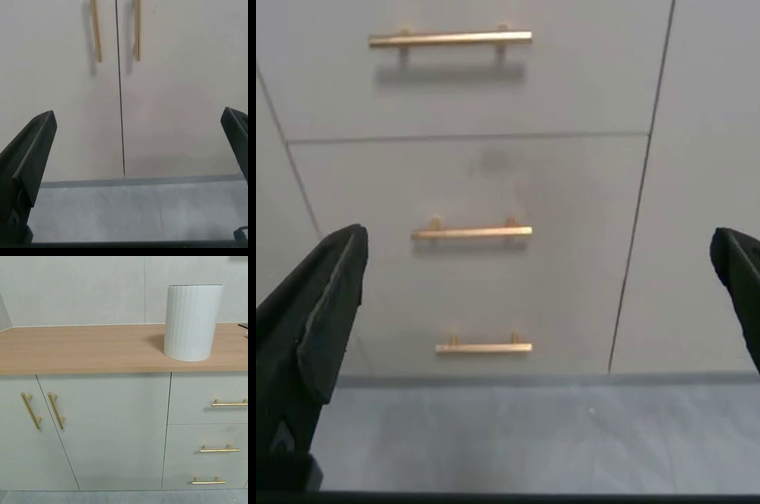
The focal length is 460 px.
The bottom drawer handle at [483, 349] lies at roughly 78 centimetres from the camera.
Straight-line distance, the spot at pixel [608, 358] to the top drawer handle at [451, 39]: 62 centimetres.
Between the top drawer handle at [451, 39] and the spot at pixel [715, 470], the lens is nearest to the top drawer handle at [451, 39].
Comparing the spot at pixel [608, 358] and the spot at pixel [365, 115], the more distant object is the spot at pixel [608, 358].
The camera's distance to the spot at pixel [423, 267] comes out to 67 centimetres.
